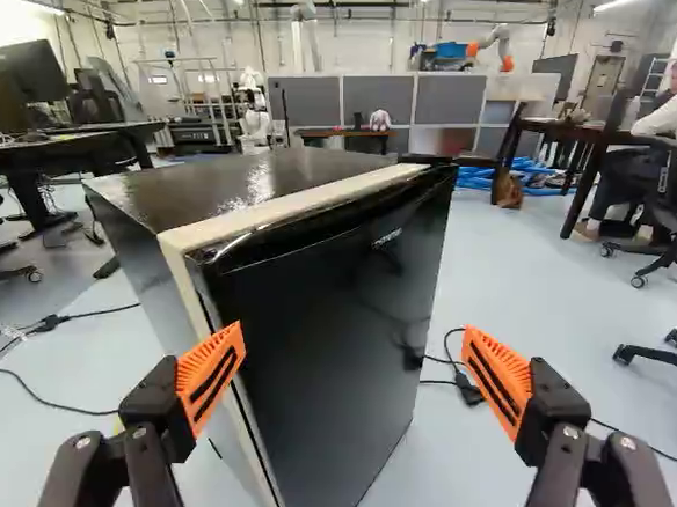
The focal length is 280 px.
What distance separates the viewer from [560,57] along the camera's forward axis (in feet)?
20.54

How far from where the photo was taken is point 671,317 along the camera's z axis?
1232mm

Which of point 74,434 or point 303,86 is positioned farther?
point 303,86

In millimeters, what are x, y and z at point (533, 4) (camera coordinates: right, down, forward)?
(4546, -5817, 6370)

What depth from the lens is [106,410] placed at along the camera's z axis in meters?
0.94

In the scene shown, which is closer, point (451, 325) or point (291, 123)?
point (451, 325)

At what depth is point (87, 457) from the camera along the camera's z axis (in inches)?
3.72

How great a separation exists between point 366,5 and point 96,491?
841.1 centimetres

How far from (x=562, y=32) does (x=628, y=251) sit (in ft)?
26.07

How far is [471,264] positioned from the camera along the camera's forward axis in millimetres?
1758

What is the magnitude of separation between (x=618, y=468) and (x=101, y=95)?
9.945 feet

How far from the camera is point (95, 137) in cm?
142.7

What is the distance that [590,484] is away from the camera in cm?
9.3

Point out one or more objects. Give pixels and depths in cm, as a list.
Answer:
- fridge [330, 328]: 34.6 cm

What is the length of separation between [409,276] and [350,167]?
8.46 inches

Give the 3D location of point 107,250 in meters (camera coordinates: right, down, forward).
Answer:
(-1.687, -0.014, 2.097)

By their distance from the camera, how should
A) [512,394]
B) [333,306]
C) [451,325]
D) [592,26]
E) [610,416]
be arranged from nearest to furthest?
[512,394], [333,306], [610,416], [451,325], [592,26]

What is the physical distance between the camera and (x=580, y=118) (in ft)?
6.54
